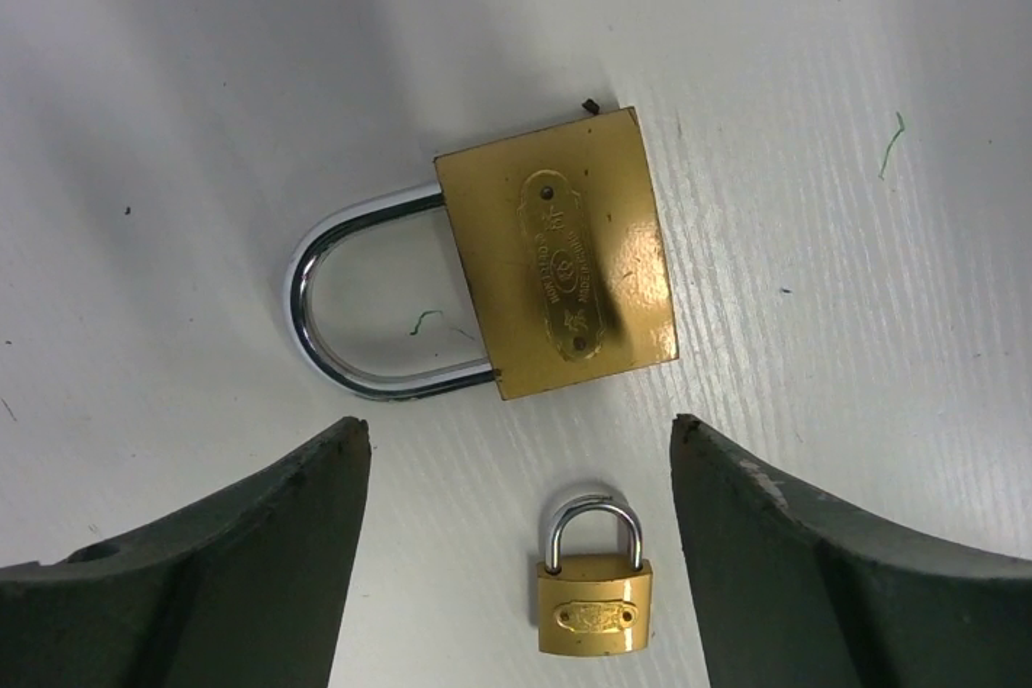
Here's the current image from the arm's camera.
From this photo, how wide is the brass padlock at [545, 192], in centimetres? I'd put it at 6.4 cm.
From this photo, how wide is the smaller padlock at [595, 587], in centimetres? I'd put it at 3.6 cm.
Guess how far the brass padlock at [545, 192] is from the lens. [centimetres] The camera is 15.1 cm from the brass padlock at [545, 192].
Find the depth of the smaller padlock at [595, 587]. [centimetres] Roughly 19.8 cm from the viewpoint.
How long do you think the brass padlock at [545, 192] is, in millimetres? 103 mm end to end.
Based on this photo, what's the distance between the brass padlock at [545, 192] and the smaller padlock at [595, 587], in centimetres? approx 12.3 cm
